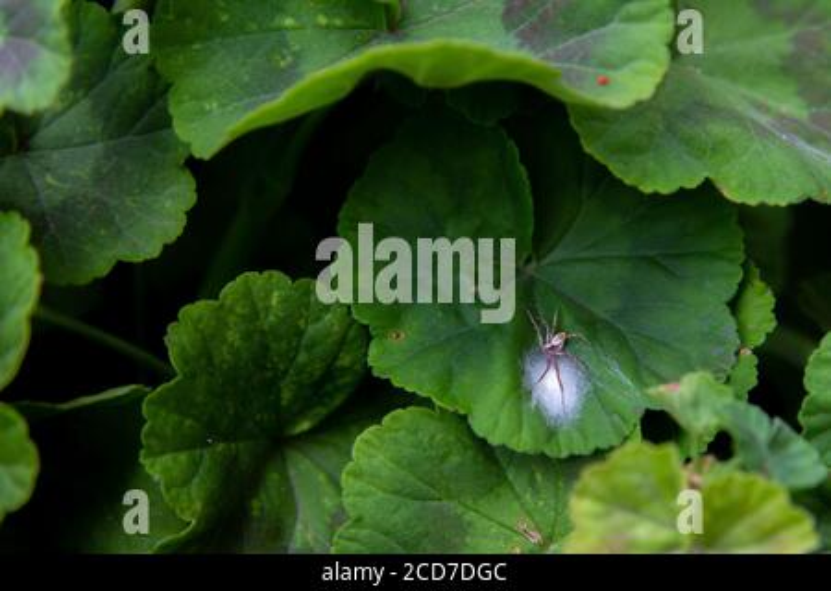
Operator: What's your best estimate of how long the green leaf at (567, 274) is? Answer in a sentence.
Robot: It measures roughly 7.7 centimetres.
Operator: What depth does the camera see the green leaf at (567, 274) at? Answer in a sentence.
Robot: The camera is 38.2 centimetres from the green leaf at (567, 274).
Operator: Width of the leaf stem at (104, 340) please. Tell me briefly.
Robot: Just about 0.3 centimetres.
